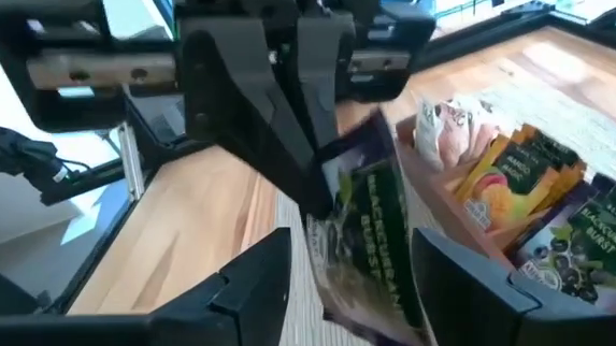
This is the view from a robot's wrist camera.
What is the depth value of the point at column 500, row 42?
From the look of it, the point at column 500, row 42 is 22 inches from the camera.
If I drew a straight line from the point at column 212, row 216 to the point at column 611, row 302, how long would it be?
The real-world distance between the point at column 212, row 216 and the point at column 611, row 302 is approximately 16 inches.
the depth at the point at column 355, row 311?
The point at column 355, row 311 appears at a camera distance of 4 inches.
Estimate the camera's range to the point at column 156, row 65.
The point at column 156, row 65 sits 6 inches from the camera.
